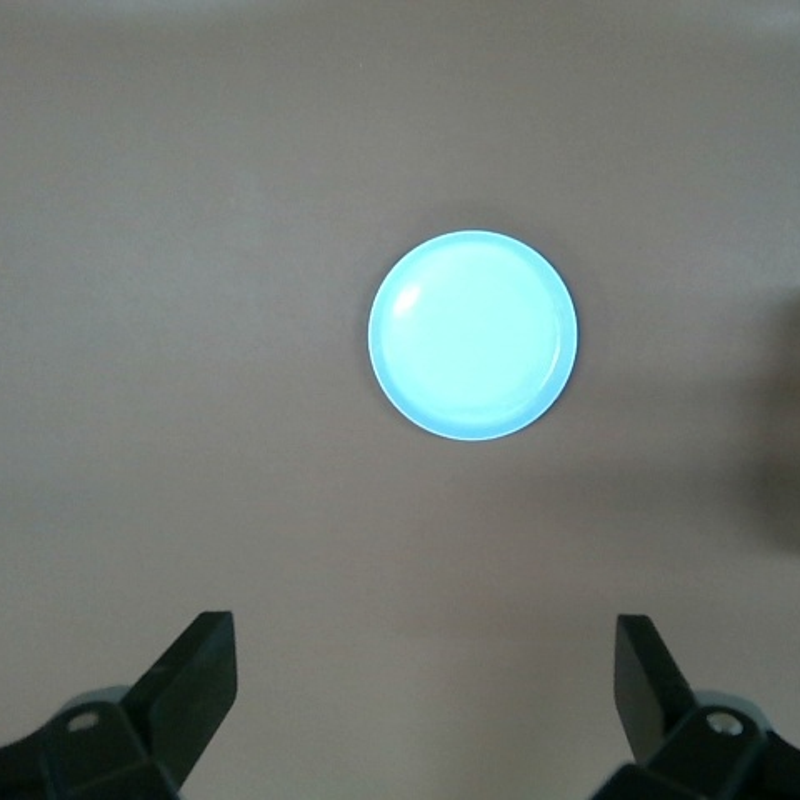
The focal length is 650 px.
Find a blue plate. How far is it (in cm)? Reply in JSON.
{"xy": [472, 329], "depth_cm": 58.8}
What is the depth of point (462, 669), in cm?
63.0
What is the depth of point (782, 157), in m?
0.573
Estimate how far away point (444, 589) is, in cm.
62.0
